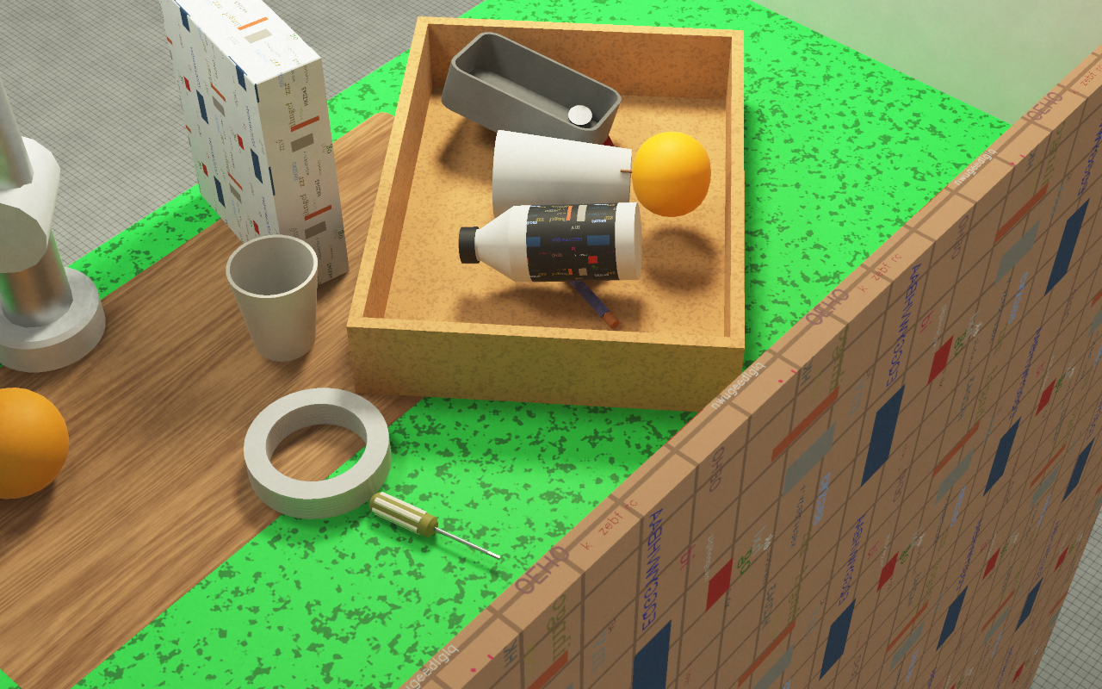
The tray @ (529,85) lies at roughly 1.49 metres from the camera.
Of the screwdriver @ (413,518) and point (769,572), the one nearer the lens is point (769,572).
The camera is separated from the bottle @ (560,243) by 1.28 metres.
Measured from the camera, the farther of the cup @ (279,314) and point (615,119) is point (615,119).
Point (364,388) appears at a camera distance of 1.28 metres.
